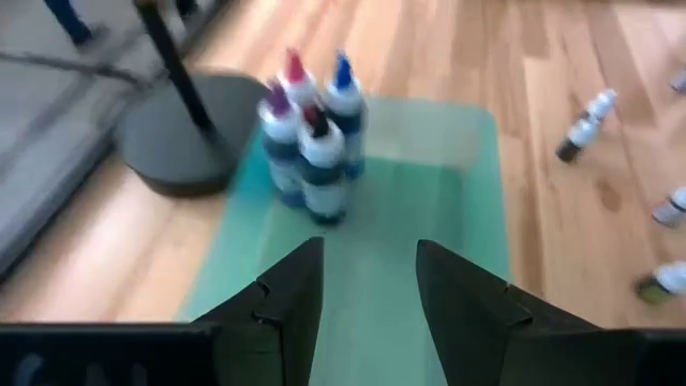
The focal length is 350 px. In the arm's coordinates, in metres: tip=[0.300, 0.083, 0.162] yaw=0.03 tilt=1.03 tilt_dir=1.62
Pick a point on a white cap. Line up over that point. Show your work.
White cap: pixel (601, 105)
Going straight down, the gripper lands at: (367, 374)
Offset right in the image ~ 0.231 m
Offset up in the image ~ 0.220 m
Image right, in the arm's axes = (cos(yaw), sin(yaw)) = (cos(0.03), sin(0.03)) = (1.000, 0.030)
Image up, in the arm's axes = (-sin(yaw), cos(yaw)) = (-0.030, 1.000)
Move = offset right * image right + offset up * image up = 0.231 * (1.000, 0.030) + 0.220 * (-0.030, 1.000) = (0.224, 0.227) m
Target = tip + move = (0.300, 0.083) + (0.224, 0.227) = (0.524, 0.310) m
Distance to move = sqrt(0.224**2 + 0.227**2) = 0.319 m
Already lined up (within 0.02 m)? 0.319 >= 0.02, so no
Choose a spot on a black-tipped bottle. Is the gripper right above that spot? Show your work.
Black-tipped bottle: pixel (319, 138)
Going straight down, the gripper lands at: (367, 374)
Offset right in the image ~ -0.029 m
Offset up in the image ~ 0.123 m
Image right, in the arm's axes = (cos(yaw), sin(yaw)) = (cos(0.03), sin(0.03)) = (1.000, 0.030)
Image up, in the arm's axes = (-sin(yaw), cos(yaw)) = (-0.030, 1.000)
Move = offset right * image right + offset up * image up = -0.029 * (1.000, 0.030) + 0.123 * (-0.030, 1.000) = (-0.033, 0.122) m
Target = tip + move = (0.300, 0.083) + (-0.033, 0.122) = (0.267, 0.205) m
Distance to move = sqrt((-0.033)**2 + 0.122**2) = 0.126 m
Lined up (within 0.02 m)? 0.126 >= 0.02, so no
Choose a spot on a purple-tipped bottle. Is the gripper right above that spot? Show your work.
Purple-tipped bottle: pixel (282, 121)
Going straight down, the gripper lands at: (367, 374)
Offset right in the image ~ -0.057 m
Offset up in the image ~ 0.140 m
Image right, in the arm's axes = (cos(yaw), sin(yaw)) = (cos(0.03), sin(0.03)) = (1.000, 0.030)
Image up, in the arm's axes = (-sin(yaw), cos(yaw)) = (-0.030, 1.000)
Move = offset right * image right + offset up * image up = -0.057 * (1.000, 0.030) + 0.140 * (-0.030, 1.000) = (-0.061, 0.138) m
Target = tip + move = (0.300, 0.083) + (-0.061, 0.138) = (0.239, 0.221) m
Distance to move = sqrt((-0.061)**2 + 0.138**2) = 0.151 m
Lined up (within 0.02 m)? 0.151 >= 0.02, so no
